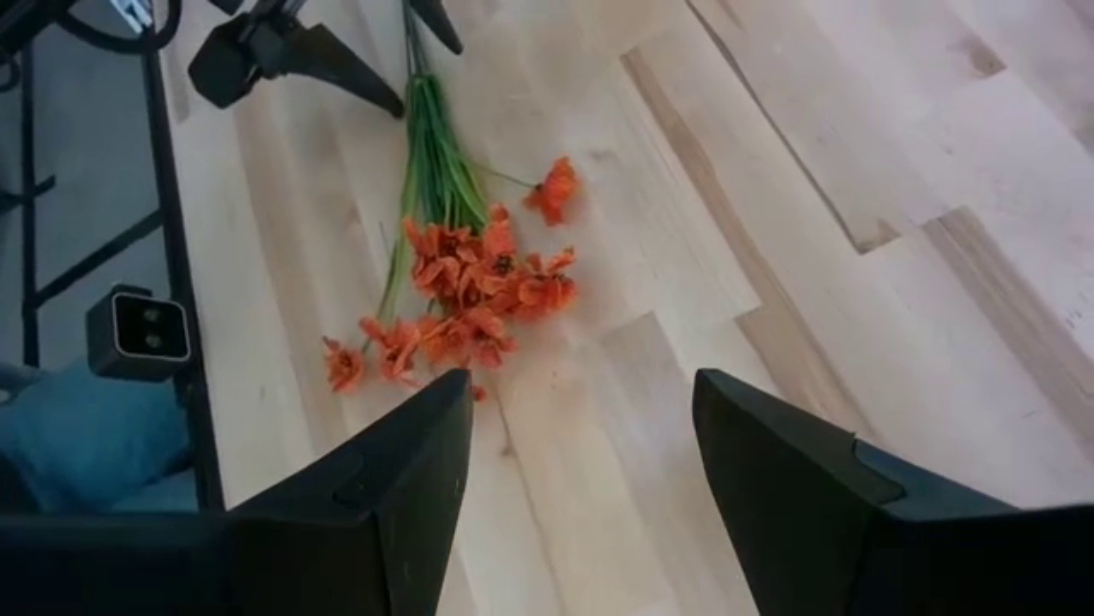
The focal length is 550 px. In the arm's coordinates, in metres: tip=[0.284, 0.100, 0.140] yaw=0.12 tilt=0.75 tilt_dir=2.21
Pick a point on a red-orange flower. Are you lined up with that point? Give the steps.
Red-orange flower: at (556, 190)
Spot straight below the gripper: (711, 428)
Error right in the picture ~ -0.067 m
Error up in the picture ~ 0.121 m
Picture right, in the arm's axes = (cos(yaw), sin(yaw)) = (cos(0.12), sin(0.12)) = (0.993, 0.120)
Picture up, in the arm's axes = (-sin(yaw), cos(yaw)) = (-0.120, 0.993)
Move = error right * picture right + error up * picture up = -0.067 * (0.993, 0.120) + 0.121 * (-0.120, 0.993) = (-0.081, 0.112) m
New position = tip + move = (0.284, 0.100) + (-0.081, 0.112) = (0.203, 0.212) m
Length of the move = sqrt((-0.081)**2 + 0.112**2) = 0.138 m
Lined up (within 0.02 m)? 0.138 >= 0.02, so no
